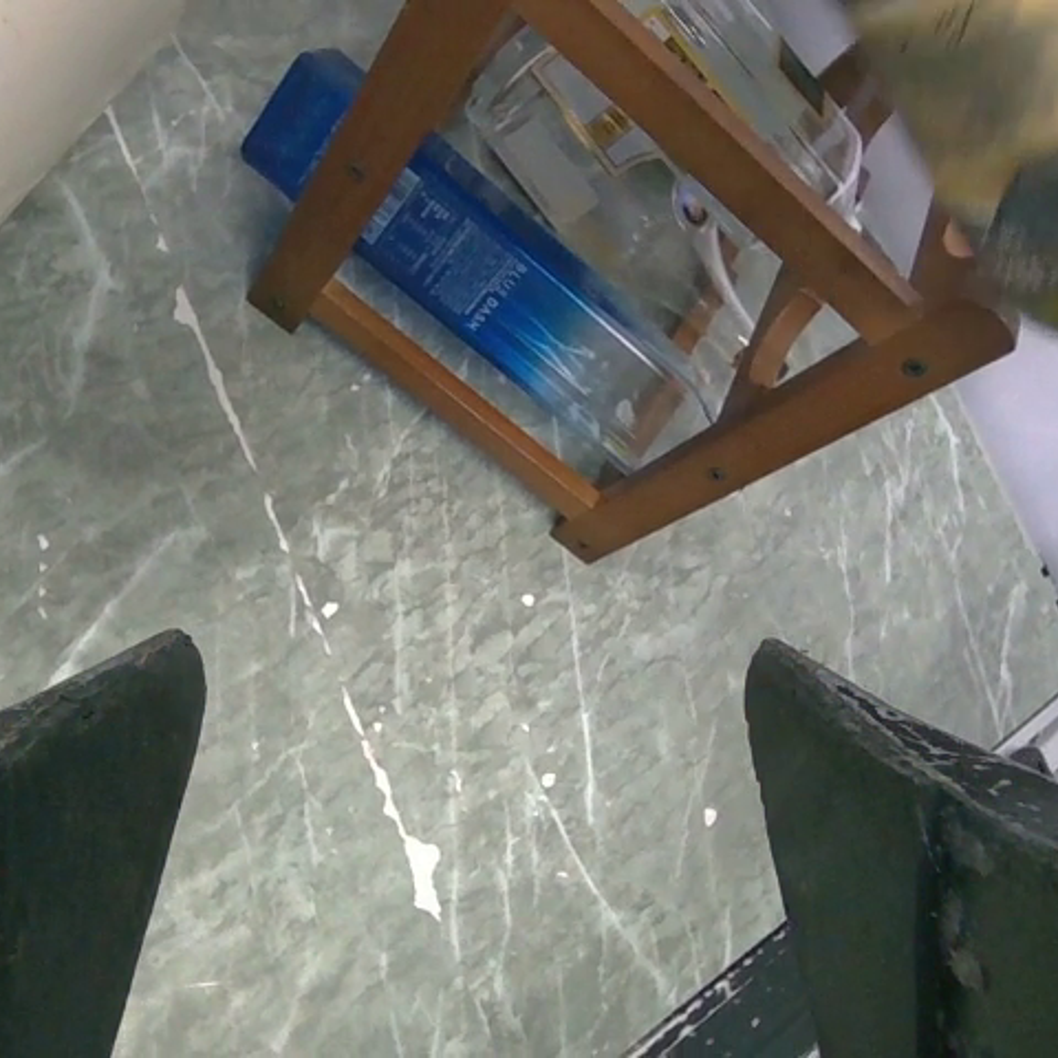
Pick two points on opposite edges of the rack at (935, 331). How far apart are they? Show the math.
Actual size ≈ 23.5 cm
Edges: (347, 115), (842, 438)
Size in pixels = √((842 - 347)² + (438 - 115)²) = 591 px
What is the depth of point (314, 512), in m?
0.468
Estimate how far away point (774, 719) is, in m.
0.130
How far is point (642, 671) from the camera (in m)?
0.539
